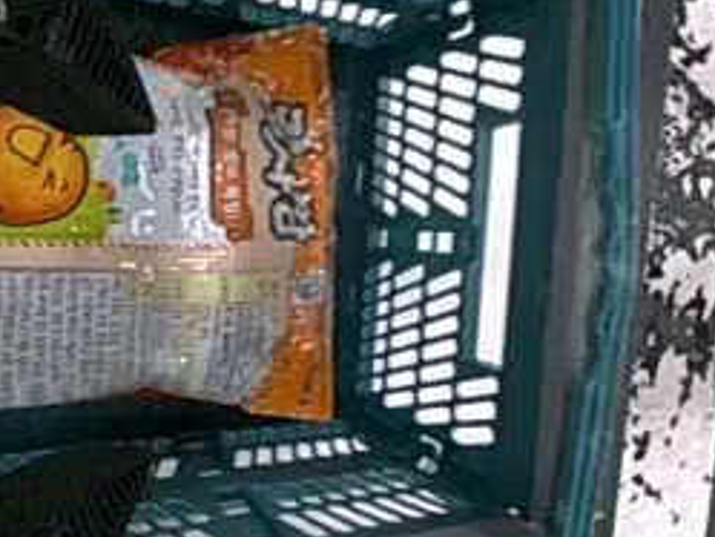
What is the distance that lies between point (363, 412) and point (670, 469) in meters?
1.65

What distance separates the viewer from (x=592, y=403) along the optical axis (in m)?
0.18

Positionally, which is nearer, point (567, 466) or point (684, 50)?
point (567, 466)

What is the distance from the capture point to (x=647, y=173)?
4.937 ft

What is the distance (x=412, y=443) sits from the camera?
0.27 meters

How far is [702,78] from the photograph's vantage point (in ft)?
5.12

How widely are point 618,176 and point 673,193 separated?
1.55m

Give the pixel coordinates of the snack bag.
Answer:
[27, 328]

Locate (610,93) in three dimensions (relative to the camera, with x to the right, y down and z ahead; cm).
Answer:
(7.6, -5.2, 18.5)

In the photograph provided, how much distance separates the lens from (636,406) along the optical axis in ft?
5.10

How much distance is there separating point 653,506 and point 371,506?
1704 millimetres

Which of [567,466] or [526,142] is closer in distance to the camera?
[567,466]

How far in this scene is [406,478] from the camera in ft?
0.80

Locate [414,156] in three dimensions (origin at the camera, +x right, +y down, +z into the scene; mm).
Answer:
(26, -50, 282)

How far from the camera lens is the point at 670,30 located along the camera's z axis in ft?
4.91

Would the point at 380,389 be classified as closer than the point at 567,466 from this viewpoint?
No

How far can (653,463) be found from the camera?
160.6cm

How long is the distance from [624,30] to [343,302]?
180 millimetres
